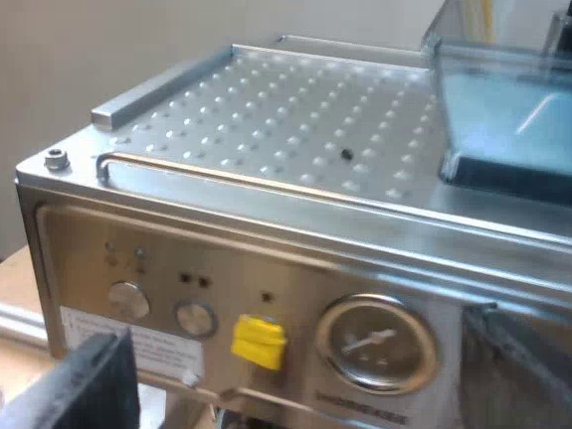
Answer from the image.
<question>For the log: distance between the spot at pixel (177, 23) and the spot at pixel (440, 167), in meters? Return JSON.</question>
<answer>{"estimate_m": 0.577}</answer>
<question>For the log: distance between the spot at pixel (464, 235) and the spot at pixel (72, 280), in meters? Return JSON.</question>
<answer>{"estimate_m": 0.156}</answer>
<question>For the log: distance between the spot at pixel (300, 202) and the spot at pixel (30, 55), in meters? Return JSON.</question>
<answer>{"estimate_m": 0.759}</answer>
<question>How far back from the lens is the spot at pixel (440, 167), in meters? Return JSON.</question>
<answer>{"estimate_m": 0.254}</answer>
<question>Which is further off, the spot at pixel (71, 308) or the spot at pixel (30, 55)? Return JSON.</question>
<answer>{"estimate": "spot at pixel (30, 55)"}</answer>
